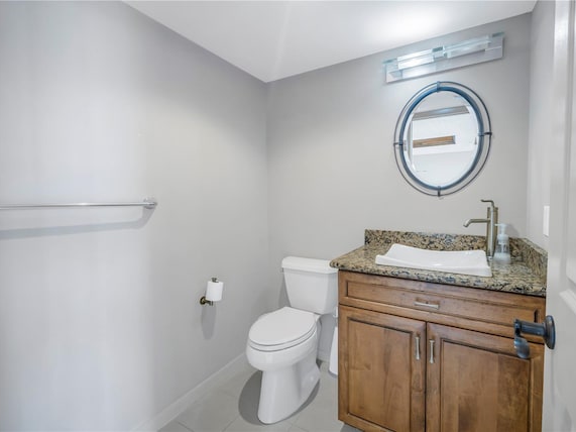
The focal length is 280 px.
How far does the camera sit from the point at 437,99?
1.68 metres

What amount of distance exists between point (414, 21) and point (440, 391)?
183 centimetres

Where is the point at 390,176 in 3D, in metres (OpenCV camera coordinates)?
(0.68, -0.26, 1.84)

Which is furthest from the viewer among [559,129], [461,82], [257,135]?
[257,135]

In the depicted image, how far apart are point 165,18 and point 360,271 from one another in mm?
1640

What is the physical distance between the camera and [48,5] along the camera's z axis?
1.17 meters

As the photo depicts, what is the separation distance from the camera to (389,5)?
139 centimetres

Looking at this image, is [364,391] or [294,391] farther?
[294,391]

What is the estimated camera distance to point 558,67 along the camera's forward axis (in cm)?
57

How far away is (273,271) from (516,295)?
5.43ft

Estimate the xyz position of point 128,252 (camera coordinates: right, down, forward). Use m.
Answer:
(-0.79, 0.18, 1.44)

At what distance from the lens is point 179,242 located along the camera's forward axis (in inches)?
66.1

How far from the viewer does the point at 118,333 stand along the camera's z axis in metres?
1.41

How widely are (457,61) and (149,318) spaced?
7.31ft

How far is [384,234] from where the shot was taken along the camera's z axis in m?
1.86

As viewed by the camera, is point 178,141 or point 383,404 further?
point 178,141

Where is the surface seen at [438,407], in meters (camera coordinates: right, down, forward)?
(0.65, 0.83, 1.20)

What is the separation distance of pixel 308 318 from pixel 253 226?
0.82m

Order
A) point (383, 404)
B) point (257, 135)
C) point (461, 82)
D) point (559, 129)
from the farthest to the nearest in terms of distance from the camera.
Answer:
point (257, 135)
point (461, 82)
point (383, 404)
point (559, 129)

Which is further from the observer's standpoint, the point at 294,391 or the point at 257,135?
the point at 257,135

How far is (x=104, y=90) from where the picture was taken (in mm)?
1343

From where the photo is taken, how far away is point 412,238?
69.6 inches

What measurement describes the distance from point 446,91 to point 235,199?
1513mm
